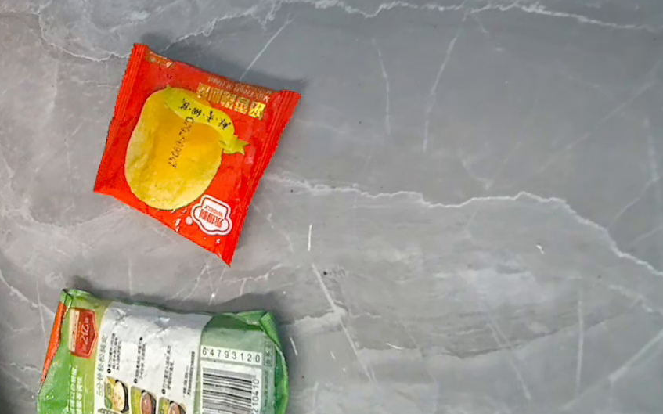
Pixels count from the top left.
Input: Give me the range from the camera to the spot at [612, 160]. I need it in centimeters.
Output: It's 23.4 centimeters away.
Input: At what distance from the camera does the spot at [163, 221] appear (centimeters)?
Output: That's 26.8 centimeters.
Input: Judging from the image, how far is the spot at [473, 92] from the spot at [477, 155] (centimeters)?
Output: Around 2.6 centimeters, point to point.
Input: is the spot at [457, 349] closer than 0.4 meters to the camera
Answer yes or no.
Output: Yes.
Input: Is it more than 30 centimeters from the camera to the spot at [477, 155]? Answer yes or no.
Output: No.
